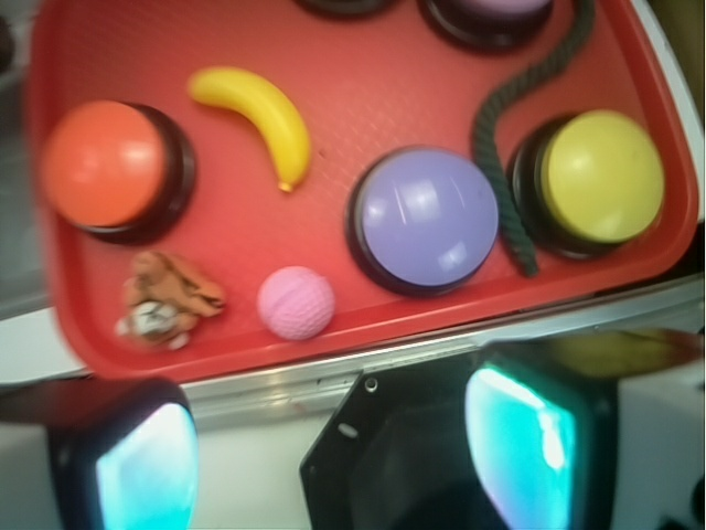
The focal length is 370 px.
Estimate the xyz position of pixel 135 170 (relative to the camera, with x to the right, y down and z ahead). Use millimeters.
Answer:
(-107, -53, 190)

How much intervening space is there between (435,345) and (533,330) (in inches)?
2.31

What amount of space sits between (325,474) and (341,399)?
0.042 metres

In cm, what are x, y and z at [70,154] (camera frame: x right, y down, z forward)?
(-14.5, -6.3, 18.8)

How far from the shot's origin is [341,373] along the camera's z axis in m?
0.207

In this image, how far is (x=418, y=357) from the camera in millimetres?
204

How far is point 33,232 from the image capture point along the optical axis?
0.226 m

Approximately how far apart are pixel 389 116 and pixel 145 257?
0.161m

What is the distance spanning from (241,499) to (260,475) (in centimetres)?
2.0

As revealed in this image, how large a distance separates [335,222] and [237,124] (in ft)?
0.281

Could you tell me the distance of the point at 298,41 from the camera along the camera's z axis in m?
0.221

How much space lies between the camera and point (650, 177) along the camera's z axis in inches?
7.14

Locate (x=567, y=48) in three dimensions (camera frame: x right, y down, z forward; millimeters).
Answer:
(146, -140, 213)

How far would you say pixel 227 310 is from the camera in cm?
21.7

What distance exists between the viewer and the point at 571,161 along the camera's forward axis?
18.4 centimetres

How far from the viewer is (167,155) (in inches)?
7.72

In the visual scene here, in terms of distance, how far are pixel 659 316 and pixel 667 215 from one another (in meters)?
0.065

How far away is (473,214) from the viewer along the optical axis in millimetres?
184
